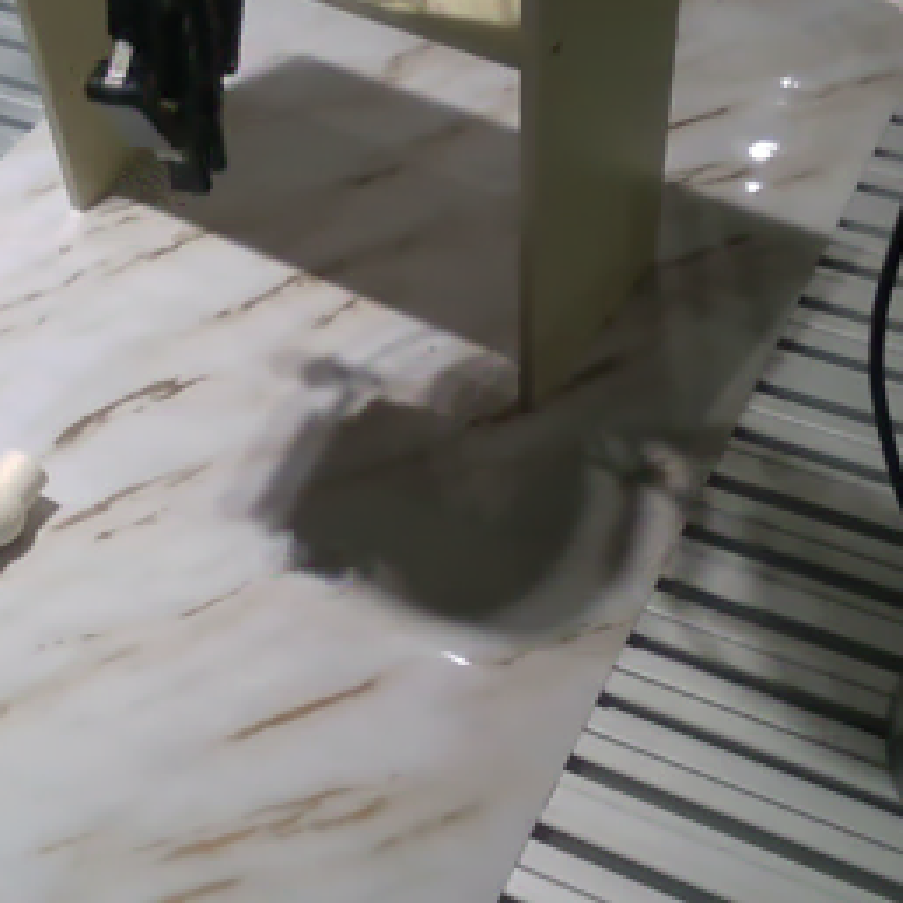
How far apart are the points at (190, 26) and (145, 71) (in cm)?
4.2
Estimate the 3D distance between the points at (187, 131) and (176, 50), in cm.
4.4
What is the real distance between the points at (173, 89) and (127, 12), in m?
0.052
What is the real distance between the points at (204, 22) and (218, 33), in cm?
1.1
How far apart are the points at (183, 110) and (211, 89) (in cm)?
4.1
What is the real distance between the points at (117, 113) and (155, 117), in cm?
1.8
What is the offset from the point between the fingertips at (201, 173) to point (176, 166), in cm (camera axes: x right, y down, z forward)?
-0.8, 0.3, -3.5
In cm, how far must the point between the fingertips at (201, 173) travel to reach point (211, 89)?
4.6
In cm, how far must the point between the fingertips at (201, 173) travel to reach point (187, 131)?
5.2
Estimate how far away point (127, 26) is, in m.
0.744
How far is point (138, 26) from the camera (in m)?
0.739
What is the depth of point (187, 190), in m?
0.824
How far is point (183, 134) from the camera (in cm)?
79.6
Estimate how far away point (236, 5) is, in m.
0.819
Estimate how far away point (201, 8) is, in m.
0.780
